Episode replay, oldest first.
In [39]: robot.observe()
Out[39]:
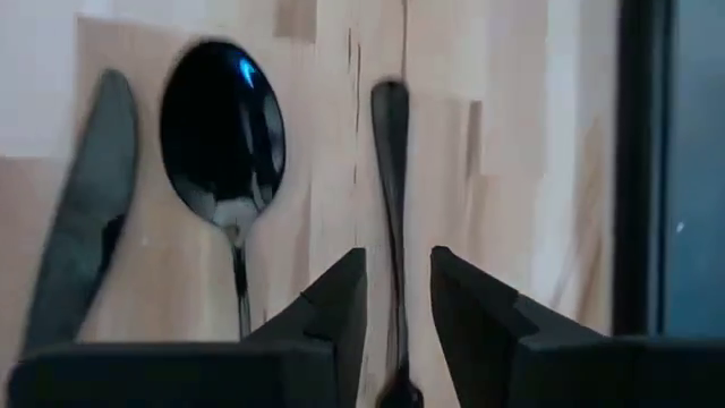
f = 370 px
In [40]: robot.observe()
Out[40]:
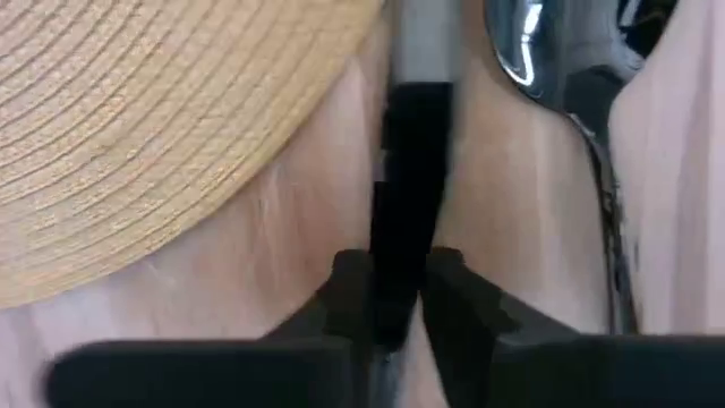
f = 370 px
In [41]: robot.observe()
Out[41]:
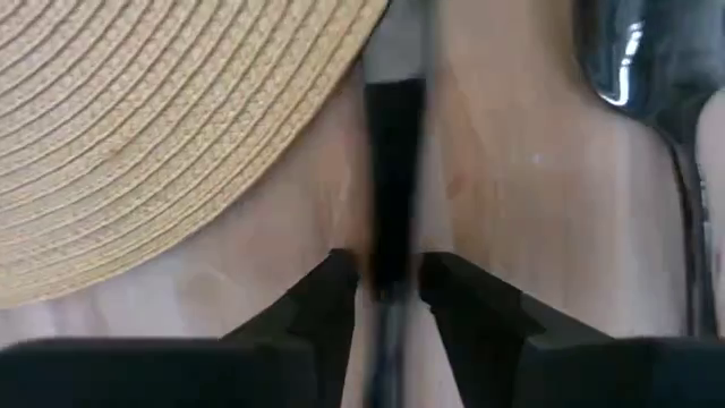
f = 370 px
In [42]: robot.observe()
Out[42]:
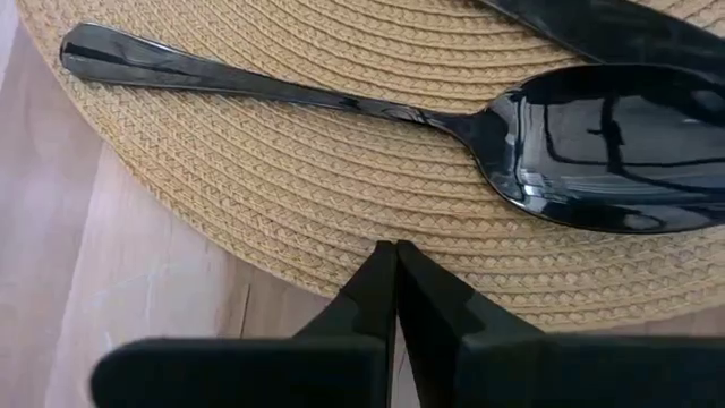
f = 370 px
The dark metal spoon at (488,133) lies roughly 47 mm from the fingertips.
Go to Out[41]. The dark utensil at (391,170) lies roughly 34 mm from the fingertips.
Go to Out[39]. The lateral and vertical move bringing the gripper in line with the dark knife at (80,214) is 107 mm left and 8 mm up.
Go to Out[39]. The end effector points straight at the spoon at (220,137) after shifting 61 mm left and 32 mm up.
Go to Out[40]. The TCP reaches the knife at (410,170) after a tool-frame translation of 2 mm right, 31 mm up and 8 mm back.
